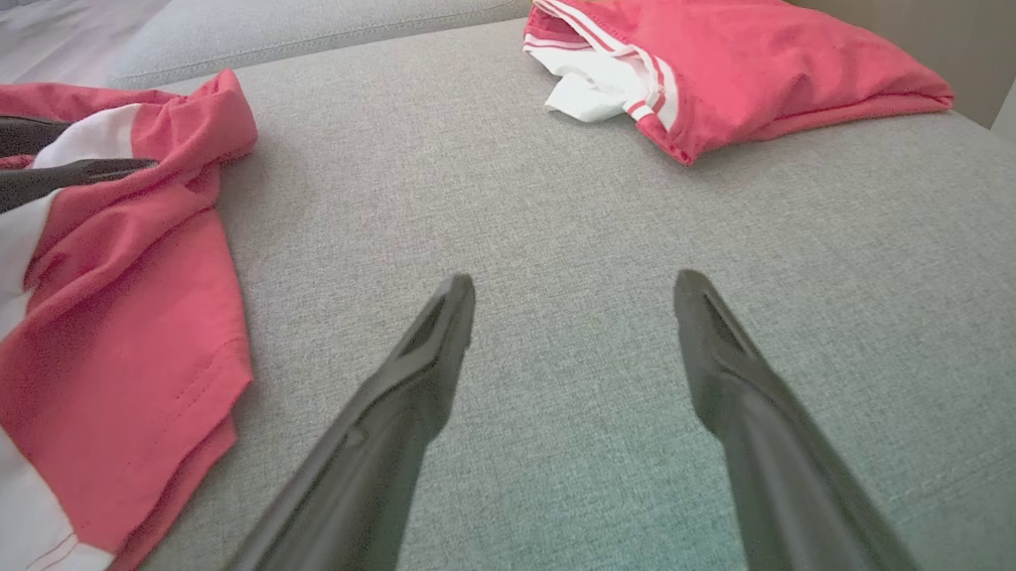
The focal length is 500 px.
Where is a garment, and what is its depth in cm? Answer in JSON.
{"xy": [729, 65], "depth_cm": 26.5}
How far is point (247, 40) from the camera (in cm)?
58.1
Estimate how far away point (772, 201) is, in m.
0.23
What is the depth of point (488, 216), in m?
0.22
